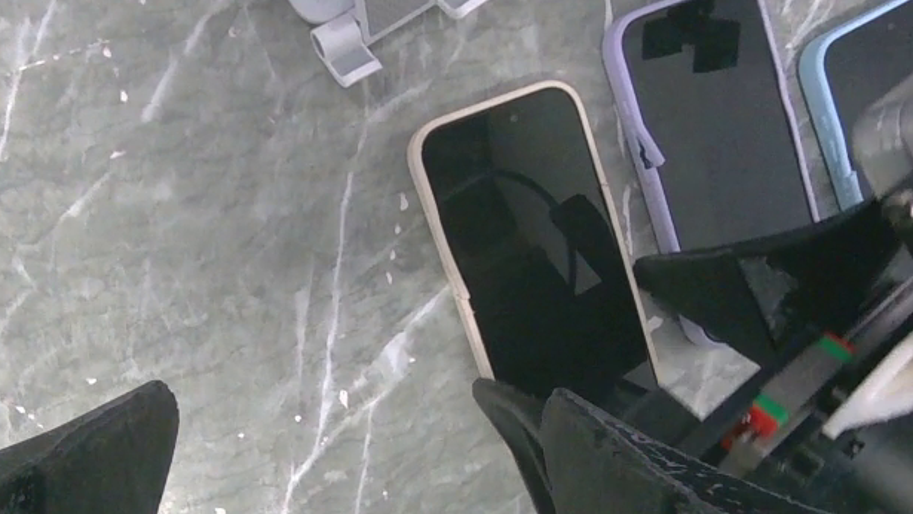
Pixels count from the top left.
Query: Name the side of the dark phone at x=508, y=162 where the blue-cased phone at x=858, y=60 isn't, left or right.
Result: left
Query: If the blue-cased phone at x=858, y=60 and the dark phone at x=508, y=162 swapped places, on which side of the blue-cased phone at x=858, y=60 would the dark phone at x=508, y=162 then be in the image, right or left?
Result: right
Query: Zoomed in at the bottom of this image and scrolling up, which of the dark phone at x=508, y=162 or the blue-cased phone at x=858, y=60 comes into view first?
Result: the dark phone
